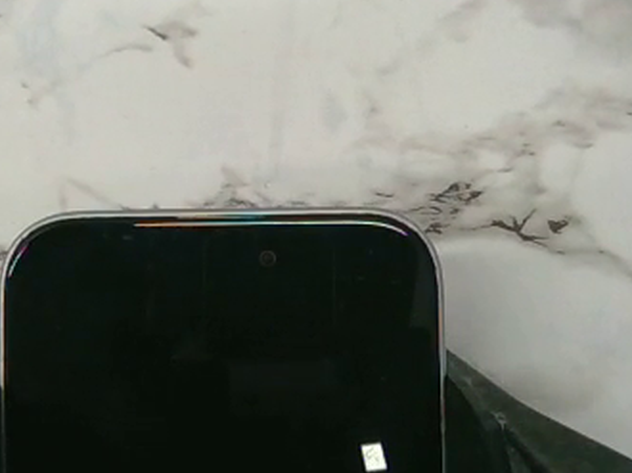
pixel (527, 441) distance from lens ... 10 cm.
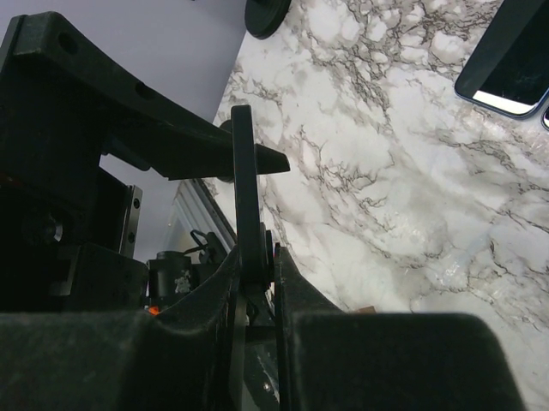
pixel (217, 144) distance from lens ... 16 cm.
